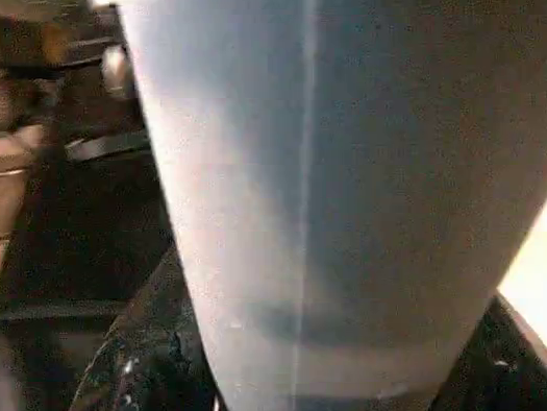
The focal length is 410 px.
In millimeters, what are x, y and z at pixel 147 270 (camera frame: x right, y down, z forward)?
(-65, 34, 213)

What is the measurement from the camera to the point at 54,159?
0.287m

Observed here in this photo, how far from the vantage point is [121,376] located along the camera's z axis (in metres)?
0.067

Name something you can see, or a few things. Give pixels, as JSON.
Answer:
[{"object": "tube", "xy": [318, 210]}]

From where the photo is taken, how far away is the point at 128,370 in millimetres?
67

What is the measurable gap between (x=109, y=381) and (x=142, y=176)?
0.723ft

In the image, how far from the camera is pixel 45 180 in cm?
26.9

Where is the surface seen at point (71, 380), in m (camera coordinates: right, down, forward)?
(-0.084, 0.072, 0.170)

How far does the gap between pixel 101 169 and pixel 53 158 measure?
0.039 meters

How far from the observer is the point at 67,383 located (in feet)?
0.554

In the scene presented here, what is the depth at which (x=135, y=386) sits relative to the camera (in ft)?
0.216

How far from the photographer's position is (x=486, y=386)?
72mm

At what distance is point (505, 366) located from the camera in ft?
0.230
